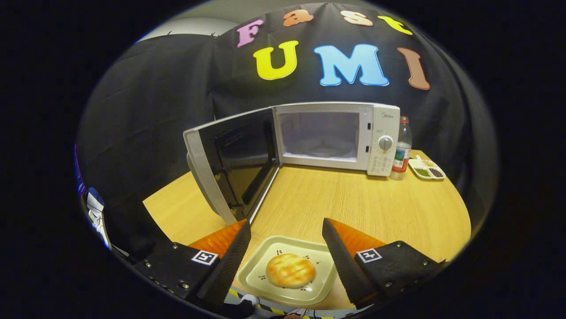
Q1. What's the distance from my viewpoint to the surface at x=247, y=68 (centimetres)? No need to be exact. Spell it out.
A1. Seventy-one centimetres.

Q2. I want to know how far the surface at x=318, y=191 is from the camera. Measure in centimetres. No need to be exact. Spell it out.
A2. Thirty-eight centimetres.

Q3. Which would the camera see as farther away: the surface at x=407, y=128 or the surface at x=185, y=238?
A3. The surface at x=407, y=128.

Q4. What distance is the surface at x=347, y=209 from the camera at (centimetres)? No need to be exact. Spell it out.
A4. Thirty centimetres.

